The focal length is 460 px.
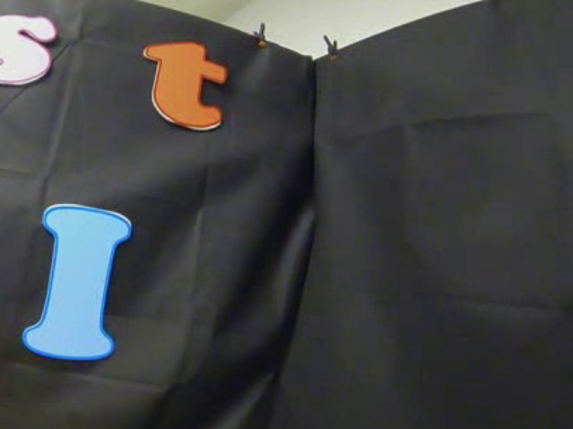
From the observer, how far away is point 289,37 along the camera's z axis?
1747 mm

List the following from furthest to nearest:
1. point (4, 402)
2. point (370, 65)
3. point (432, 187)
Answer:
point (370, 65), point (432, 187), point (4, 402)

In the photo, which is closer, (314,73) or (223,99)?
(223,99)

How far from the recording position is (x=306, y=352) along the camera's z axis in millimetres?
900

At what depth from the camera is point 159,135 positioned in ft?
2.978

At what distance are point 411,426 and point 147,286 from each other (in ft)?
1.854

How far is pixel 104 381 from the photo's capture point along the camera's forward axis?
2.274ft

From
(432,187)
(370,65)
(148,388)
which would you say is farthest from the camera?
(370,65)

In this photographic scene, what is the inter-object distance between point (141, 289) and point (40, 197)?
273 mm

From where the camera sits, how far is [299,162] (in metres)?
1.137

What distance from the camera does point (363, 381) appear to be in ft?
2.530

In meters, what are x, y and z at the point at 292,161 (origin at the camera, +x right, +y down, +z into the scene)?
(0.021, -0.148, 1.122)

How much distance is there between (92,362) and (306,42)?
1483mm

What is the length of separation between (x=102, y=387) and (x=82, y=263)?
260 mm

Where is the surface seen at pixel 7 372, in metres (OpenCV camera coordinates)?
(-0.461, 0.301, 0.603)

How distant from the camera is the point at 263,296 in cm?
94.4

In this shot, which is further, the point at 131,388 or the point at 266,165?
the point at 266,165

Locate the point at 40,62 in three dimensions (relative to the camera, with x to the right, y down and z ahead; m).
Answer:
(-0.458, -0.389, 0.799)

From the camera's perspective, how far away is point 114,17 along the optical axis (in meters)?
0.954

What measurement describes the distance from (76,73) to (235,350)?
725 mm

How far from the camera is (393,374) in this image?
2.437ft

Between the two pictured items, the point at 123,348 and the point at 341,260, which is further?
the point at 341,260

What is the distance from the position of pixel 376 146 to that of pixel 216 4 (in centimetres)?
184.4
